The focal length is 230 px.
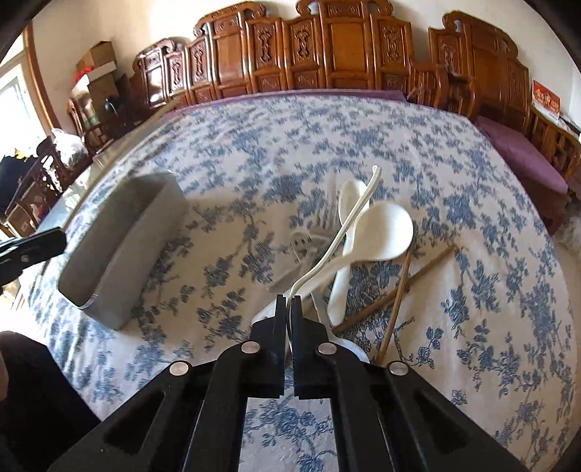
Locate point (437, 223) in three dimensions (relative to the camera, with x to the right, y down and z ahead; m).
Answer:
(0.167, -0.016, 0.220)

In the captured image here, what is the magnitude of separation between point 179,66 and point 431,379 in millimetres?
1906

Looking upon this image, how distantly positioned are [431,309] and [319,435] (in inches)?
5.34

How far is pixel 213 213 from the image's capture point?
27.7 centimetres

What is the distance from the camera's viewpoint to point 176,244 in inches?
9.87

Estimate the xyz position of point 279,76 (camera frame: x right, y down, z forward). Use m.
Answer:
(-0.063, -0.921, 1.083)

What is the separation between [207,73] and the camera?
3.800 ft

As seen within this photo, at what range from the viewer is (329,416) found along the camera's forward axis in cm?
12.1

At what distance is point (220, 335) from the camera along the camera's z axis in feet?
0.566

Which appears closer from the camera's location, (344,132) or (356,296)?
(356,296)

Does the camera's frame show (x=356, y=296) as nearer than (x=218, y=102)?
Yes

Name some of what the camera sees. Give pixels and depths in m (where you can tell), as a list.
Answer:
- slotted white utensil [303, 243]: 0.226 m
- thin white plastic fork [341, 234]
- tray [119, 253]: 0.180 m

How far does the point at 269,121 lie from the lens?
468mm

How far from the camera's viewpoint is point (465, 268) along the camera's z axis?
17.9cm

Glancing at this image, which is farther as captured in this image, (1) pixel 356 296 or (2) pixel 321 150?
(2) pixel 321 150

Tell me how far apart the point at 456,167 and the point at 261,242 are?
0.329 m

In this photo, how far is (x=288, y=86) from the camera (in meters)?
1.105

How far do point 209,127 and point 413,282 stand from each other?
56.2cm
